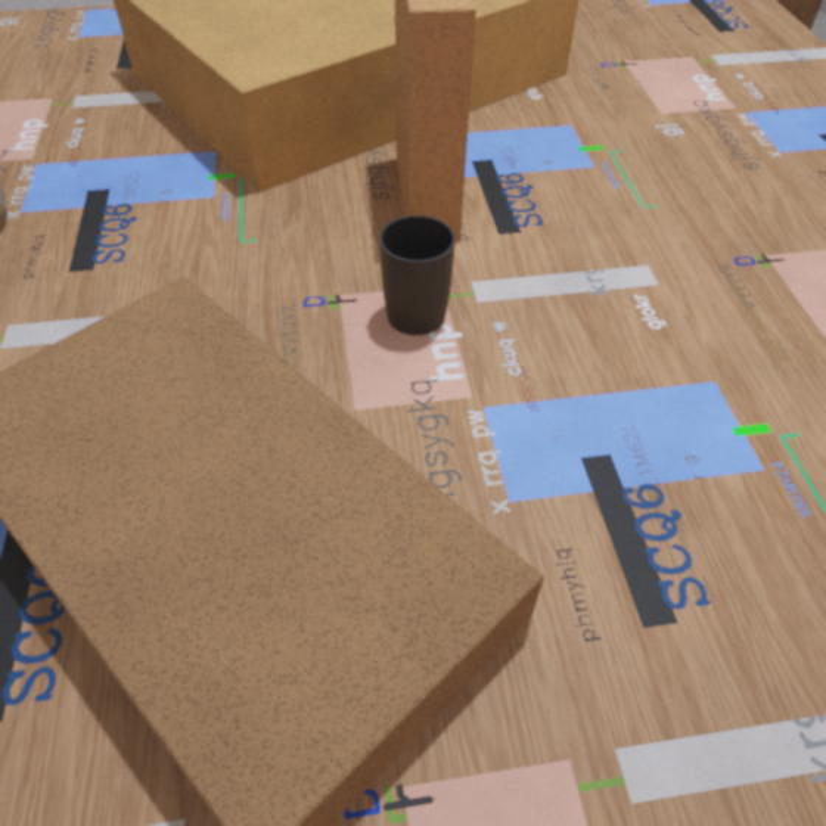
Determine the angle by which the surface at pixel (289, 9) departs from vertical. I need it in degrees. 90
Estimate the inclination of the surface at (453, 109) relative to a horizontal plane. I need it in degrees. 90
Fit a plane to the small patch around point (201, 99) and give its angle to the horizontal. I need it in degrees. 90
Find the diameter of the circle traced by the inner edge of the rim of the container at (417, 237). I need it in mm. 33
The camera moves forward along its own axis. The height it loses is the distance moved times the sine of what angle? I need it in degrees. 50
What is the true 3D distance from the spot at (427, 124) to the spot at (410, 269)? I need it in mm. 82
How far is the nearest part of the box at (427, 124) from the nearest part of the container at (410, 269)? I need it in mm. 41
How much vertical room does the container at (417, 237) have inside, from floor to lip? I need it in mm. 46
